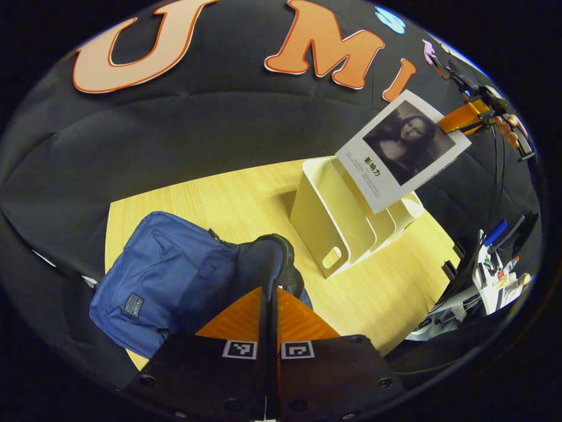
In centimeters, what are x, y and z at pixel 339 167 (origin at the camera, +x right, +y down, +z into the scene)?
(14.0, -11.7, 42.1)

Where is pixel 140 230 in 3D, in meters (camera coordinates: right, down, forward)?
(-0.267, 0.041, 0.282)

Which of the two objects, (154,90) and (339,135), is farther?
(339,135)

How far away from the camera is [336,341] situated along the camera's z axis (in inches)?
2.46

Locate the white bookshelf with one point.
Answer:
[341, 228]

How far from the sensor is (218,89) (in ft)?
1.01

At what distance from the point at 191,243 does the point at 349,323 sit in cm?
39.3

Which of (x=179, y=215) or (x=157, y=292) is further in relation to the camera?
(x=179, y=215)

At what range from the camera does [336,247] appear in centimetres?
34.4

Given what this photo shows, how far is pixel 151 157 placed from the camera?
375mm

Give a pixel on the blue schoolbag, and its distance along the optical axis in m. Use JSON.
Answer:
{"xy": [165, 281], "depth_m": 0.250}

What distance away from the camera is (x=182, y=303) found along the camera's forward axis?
241 millimetres

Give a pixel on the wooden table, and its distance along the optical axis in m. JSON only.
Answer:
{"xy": [218, 199], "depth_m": 0.508}

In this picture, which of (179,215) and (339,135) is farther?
(339,135)

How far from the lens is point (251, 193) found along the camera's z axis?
1.791ft

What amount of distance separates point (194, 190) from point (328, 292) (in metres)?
0.48

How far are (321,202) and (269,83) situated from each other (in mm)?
334

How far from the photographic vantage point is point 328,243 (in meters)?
0.37

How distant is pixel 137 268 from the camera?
0.24m

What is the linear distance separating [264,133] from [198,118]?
20.2 centimetres
